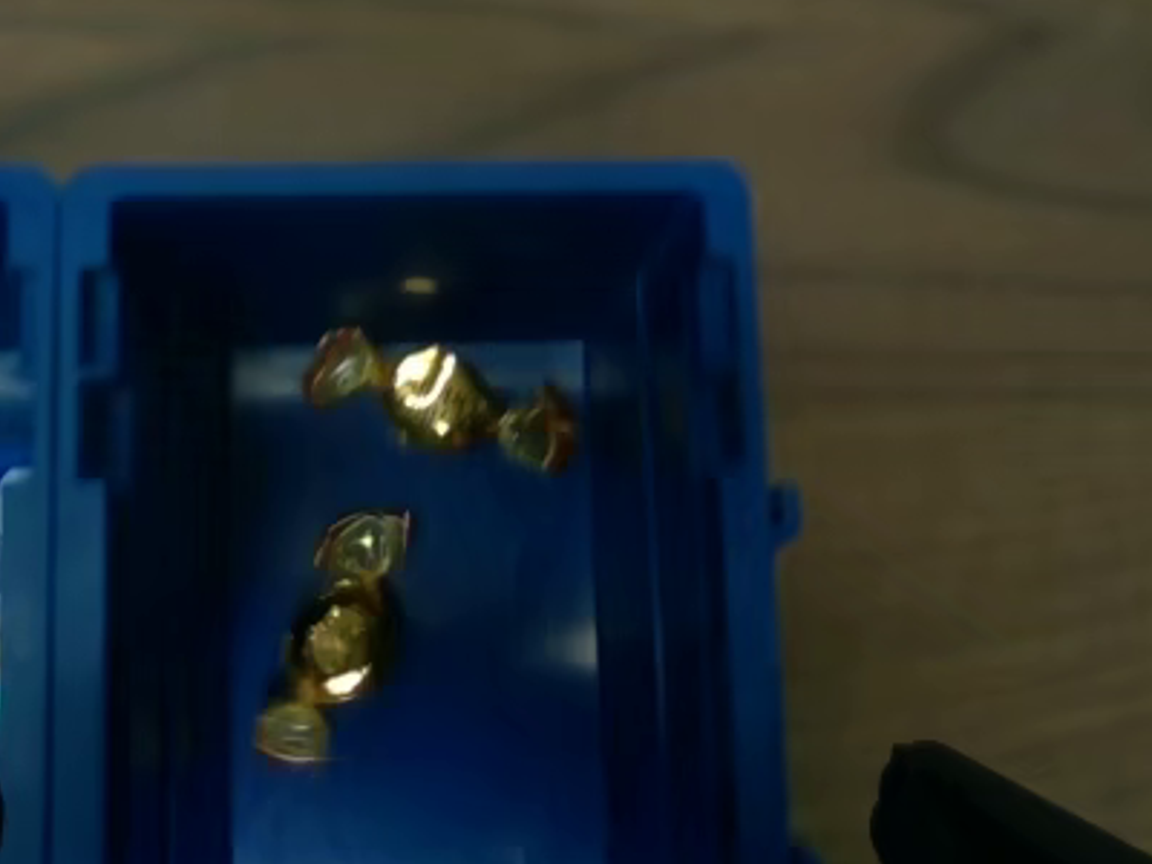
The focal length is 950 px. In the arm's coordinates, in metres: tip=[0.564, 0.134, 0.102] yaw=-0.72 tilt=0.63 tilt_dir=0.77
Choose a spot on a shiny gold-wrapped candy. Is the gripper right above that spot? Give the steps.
Shiny gold-wrapped candy: at (442, 404)
Going straight down, the gripper lands at: (420, 656)
Offset right in the picture ≈ 0.003 m
Offset up in the picture ≈ 0.054 m
Picture right, in the arm's axes = (cos(yaw), sin(yaw)) = (cos(-0.72), sin(-0.72)) = (0.752, -0.659)
Picture up, in the arm's axes = (-sin(yaw), cos(yaw)) = (0.659, 0.752)
Move = offset right * picture right + offset up * picture up = 0.003 * (0.752, -0.659) + 0.054 * (0.659, 0.752) = (0.038, 0.039) m
Target = tip + move = (0.564, 0.134) + (0.038, 0.039) = (0.602, 0.173) m
Distance to move = sqrt(0.038^2 + 0.039^2) = 0.054 m
Lined up (within 0.02 m)? 0.054 >= 0.02, so no
